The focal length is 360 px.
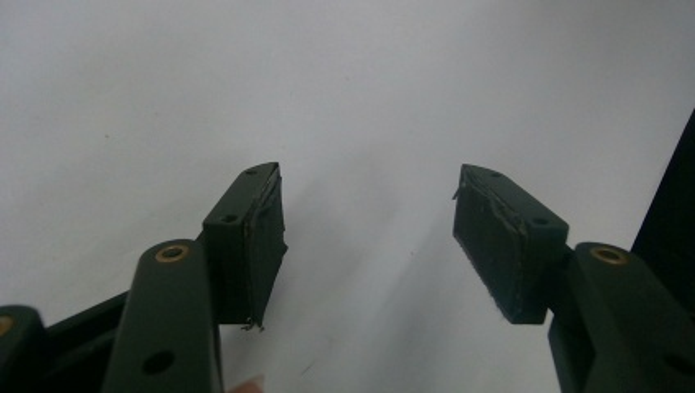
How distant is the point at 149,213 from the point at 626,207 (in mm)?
204

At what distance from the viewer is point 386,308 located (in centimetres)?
12.9

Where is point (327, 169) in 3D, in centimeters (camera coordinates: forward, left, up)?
(13.8, 0.8, 1.1)

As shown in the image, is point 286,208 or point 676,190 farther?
point 676,190

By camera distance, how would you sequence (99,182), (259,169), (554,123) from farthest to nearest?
1. (554,123)
2. (99,182)
3. (259,169)

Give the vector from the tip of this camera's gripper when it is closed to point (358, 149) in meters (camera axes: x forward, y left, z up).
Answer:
(0.035, 0.001, 0.014)

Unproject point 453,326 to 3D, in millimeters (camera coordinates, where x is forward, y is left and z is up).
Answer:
(132, -39, -48)

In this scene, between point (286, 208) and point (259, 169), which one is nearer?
point (259, 169)

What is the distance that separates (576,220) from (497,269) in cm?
9.7

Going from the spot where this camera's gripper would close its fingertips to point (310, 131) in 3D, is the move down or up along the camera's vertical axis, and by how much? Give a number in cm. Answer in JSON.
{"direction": "up", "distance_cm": 2.1}

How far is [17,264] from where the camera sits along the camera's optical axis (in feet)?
0.352

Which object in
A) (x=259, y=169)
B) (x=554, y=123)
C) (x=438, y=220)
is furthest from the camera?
(x=554, y=123)

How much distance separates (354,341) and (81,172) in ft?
0.357

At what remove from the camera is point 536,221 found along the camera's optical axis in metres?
0.077

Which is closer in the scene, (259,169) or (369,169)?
(259,169)

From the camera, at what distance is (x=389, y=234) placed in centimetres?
13.6

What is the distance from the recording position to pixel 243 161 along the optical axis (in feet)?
0.431

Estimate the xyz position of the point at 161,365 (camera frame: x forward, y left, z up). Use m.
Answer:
(0.050, 0.027, -0.024)

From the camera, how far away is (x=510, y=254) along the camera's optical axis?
3.14 inches

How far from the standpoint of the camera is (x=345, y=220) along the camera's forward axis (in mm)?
134

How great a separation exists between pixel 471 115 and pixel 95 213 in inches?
5.96

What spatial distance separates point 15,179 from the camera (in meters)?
0.113

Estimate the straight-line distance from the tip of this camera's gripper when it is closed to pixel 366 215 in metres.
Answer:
0.031

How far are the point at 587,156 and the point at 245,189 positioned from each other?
0.164 m

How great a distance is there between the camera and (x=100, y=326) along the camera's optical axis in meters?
0.067

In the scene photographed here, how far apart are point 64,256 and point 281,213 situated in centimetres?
7.1

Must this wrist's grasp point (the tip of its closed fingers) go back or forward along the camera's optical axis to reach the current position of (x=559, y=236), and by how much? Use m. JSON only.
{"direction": "back", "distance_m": 0.034}
